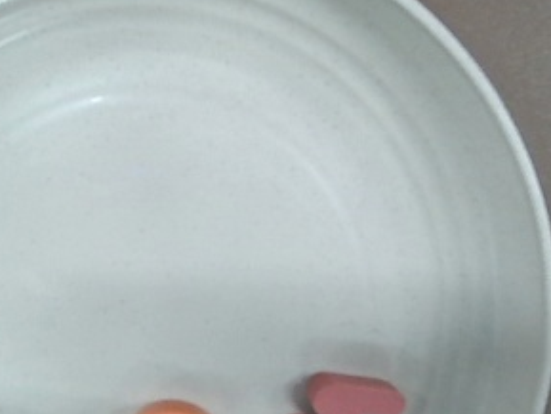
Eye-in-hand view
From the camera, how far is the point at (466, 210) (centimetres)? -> 18.4 cm
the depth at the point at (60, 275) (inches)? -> 7.2 in
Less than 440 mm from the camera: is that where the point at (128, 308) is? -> yes
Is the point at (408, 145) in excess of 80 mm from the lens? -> yes
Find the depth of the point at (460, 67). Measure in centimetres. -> 16.9 cm
